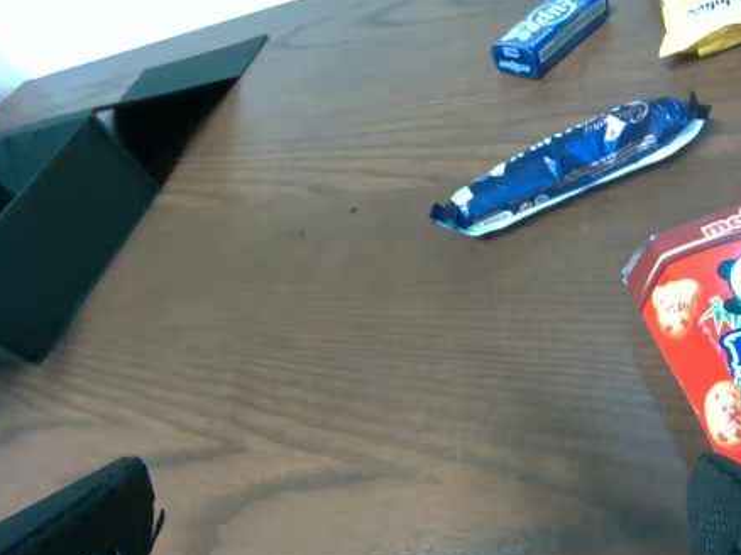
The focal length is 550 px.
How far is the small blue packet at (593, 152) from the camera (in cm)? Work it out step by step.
Real size ≈ 14.7 cm
Opposite edges: (434, 221), (706, 105)
Apparent size = √((706 − 434)² + (221 − 105)²) = 296 px
Depth = focal length × real size / apparent size = 550 × 14.7 / 296 = 27.3 cm
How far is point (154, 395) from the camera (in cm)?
32.4
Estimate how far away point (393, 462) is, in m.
0.24
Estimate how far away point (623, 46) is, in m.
0.36
